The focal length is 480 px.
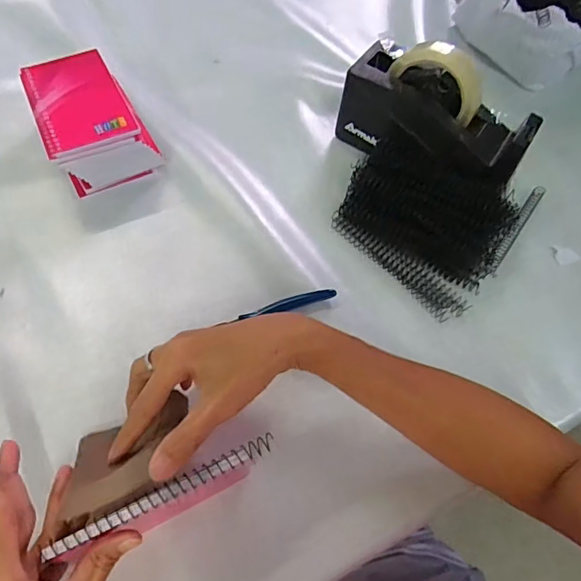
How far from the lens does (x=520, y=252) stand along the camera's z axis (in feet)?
1.607

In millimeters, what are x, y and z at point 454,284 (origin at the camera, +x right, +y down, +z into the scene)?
(162, -6, 473)

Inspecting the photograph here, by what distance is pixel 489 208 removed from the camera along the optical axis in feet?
1.563

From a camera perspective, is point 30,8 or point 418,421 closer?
point 418,421

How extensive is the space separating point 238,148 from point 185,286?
196 millimetres

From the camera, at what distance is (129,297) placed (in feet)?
1.476

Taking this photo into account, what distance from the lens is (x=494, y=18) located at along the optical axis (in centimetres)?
57.8

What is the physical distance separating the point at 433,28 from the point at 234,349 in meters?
0.628

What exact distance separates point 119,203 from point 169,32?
273 millimetres

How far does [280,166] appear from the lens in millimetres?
546

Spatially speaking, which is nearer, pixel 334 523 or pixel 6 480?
pixel 6 480

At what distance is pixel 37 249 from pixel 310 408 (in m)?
0.308

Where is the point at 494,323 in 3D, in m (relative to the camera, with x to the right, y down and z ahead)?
(0.193, 0.031, 0.452)

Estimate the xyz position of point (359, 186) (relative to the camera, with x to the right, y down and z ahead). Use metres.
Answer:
(0.073, -0.110, 0.505)

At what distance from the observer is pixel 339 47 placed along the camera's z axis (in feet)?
2.162

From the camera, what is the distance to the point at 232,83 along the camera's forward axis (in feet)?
1.992

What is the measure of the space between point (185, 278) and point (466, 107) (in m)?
0.329

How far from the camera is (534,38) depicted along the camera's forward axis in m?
0.573

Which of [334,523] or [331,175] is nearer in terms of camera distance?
[334,523]

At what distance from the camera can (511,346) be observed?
44.0 cm

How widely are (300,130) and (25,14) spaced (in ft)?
1.377

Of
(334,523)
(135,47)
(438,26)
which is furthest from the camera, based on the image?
(438,26)

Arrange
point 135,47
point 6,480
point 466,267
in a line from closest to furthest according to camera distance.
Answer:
point 6,480 → point 466,267 → point 135,47
